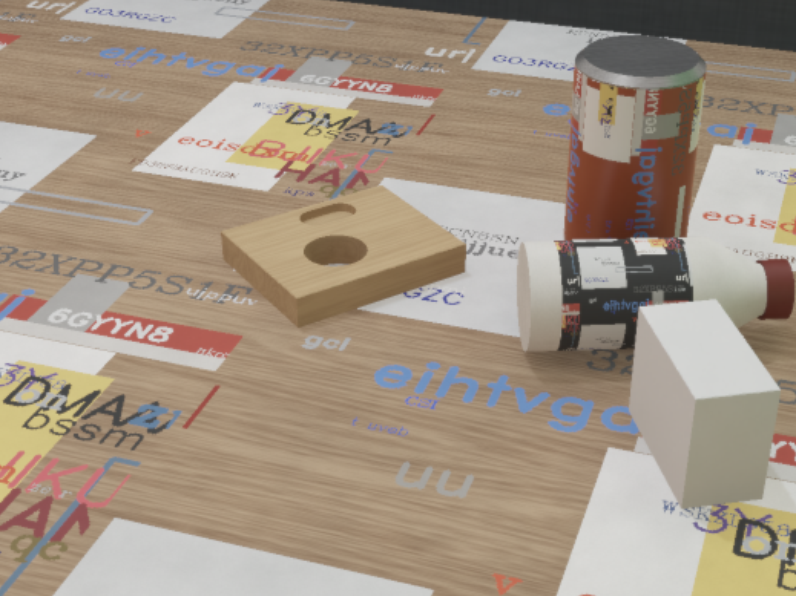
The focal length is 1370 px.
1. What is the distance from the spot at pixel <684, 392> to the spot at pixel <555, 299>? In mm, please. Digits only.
106
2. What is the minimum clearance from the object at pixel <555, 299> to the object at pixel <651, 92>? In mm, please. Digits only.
15
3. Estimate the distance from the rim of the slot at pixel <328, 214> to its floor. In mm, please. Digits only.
5
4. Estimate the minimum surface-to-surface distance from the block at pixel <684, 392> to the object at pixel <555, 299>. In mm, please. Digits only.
29
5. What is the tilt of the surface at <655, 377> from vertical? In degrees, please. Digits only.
0
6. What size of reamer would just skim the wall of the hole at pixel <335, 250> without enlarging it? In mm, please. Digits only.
34
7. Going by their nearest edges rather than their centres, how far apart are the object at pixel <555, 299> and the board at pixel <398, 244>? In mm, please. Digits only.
51
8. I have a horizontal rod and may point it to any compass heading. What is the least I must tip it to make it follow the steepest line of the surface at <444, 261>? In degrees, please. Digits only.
90
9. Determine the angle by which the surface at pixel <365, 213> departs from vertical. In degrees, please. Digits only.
90
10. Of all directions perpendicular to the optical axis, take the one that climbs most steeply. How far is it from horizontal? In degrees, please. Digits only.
59
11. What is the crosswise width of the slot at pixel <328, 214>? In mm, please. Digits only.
18
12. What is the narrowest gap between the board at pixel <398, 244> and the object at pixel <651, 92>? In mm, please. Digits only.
54
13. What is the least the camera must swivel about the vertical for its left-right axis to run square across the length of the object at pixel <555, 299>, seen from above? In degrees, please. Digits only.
88
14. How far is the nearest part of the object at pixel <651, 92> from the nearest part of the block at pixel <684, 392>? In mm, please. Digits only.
99
